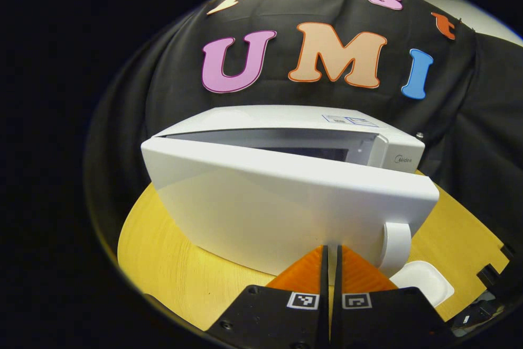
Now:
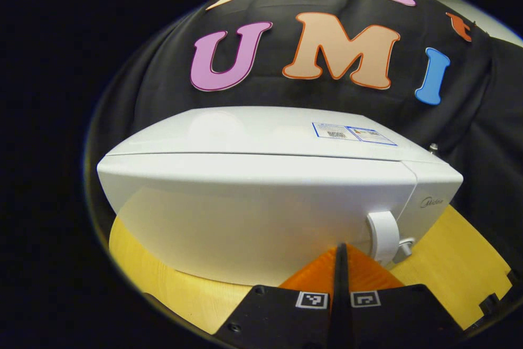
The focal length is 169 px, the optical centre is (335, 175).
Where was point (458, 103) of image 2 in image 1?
[443, 96]
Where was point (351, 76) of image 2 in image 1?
[345, 78]
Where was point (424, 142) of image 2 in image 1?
[412, 131]
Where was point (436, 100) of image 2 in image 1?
[421, 95]
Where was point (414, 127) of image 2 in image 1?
[403, 118]
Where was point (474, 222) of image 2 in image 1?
[466, 206]
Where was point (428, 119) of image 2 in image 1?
[415, 111]
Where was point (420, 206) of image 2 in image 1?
[395, 160]
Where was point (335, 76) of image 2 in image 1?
[332, 79]
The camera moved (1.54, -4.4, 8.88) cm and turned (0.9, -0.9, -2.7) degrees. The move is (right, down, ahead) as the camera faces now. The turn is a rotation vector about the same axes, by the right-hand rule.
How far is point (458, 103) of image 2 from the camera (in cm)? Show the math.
In image 1: (443, 96)
Lens distortion: too large to triangulate
Depth ~ 50.8 cm
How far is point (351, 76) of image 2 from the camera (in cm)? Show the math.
In image 1: (345, 78)
Lens distortion: too large to triangulate
Depth ~ 41.6 cm
